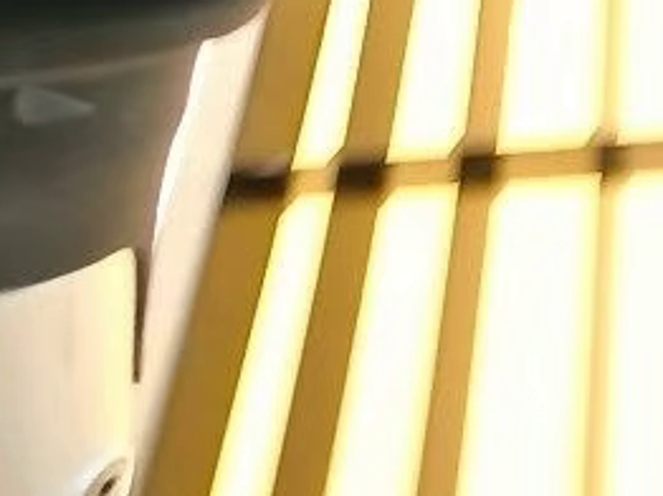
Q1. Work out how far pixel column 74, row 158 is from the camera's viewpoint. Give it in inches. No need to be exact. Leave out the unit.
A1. 3

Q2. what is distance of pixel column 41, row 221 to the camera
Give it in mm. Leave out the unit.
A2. 70

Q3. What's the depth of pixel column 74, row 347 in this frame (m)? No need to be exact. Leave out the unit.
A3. 0.08

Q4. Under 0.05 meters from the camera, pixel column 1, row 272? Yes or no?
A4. no

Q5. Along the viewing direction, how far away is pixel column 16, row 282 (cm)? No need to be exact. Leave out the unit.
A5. 7

